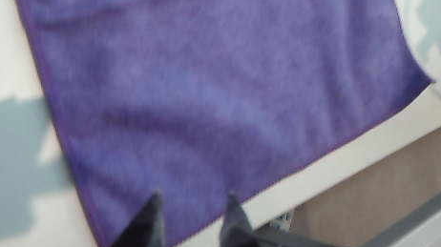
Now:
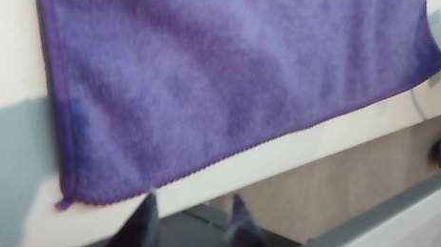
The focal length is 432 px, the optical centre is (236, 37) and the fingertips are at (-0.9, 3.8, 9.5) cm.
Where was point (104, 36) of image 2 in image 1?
[109, 150]
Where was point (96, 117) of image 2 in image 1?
[115, 208]
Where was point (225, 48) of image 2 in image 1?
[207, 130]
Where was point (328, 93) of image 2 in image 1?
[314, 137]
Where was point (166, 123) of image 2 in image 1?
[171, 198]
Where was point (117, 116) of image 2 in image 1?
[130, 202]
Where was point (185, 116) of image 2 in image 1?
[186, 189]
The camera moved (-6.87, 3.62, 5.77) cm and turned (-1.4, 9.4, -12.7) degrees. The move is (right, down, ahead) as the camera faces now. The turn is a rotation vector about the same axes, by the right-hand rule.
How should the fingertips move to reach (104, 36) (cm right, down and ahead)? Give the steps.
Same point in image 1: (109, 150)
Lens distortion: small
Without the rotation = (109, 150) rotated by (1.4, -9.4, 12.7) degrees = (6, 106)
Shift in x = 6 − 104 = -98 px
Pixels from centre = 6 − 236 = -230 px
Depth = (focal length × move right − pixels from centre × move ahead) ÷ shift = (432 × (-6.87) − (-230) × 5.77) ÷ (-98) = (-2967.84 − (-1327.1)) ÷ (-98) = -1640.74 ÷ (-98) = 16.7 cm
Right of the camera = (x − centre x) × depth ÷ focal length = (104 − 236) × 16.7 ÷ 432 = -5.1 cm
Down from the camera = (y − centre y) × depth ÷ focal length = (36 − 37) × 16.7 ÷ 432 = 0.0 cm
From the fingertips = (right, down, depth) − fingertips = (-5.1, 0.0, 16.7) − (-0.9, 3.8, 9.5) = (-4.2, -3.8, 7.2) cm
Between the fingers? no
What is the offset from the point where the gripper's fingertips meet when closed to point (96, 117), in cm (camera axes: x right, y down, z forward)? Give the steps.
Same point in image 1: (115, 208)
Lens distortion: small
Without the rotation = (115, 208) rotated by (1.4, -9.4, 12.7) degrees = (-1, 167)
Shift in x = -1 − 96 = -97 px
Pixels from centre = -1 − 236 = -237 px
Depth = (focal length × move right − pixels from centre × move ahead) ÷ shift = (432 × (-6.87) − (-237) × 5.77) ÷ (-97) = (-2967.84 − (-1367.49)) ÷ (-97) = -1600.35 ÷ (-97) = 16.5 cm
Right of the camera = (x − centre x) × depth ÷ focal length = (96 − 236) × 16.5 ÷ 432 = -5.3 cm
Down from the camera = (y − centre y) × depth ÷ focal length = (117 − 37) × 16.5 ÷ 432 = 3.1 cm
From the fingertips = (right, down, depth) − fingertips = (-5.3, 3.1, 16.5) − (-0.9, 3.8, 9.5) = (-4.4, -0.7, 7.0) cm
Between the fingers? no
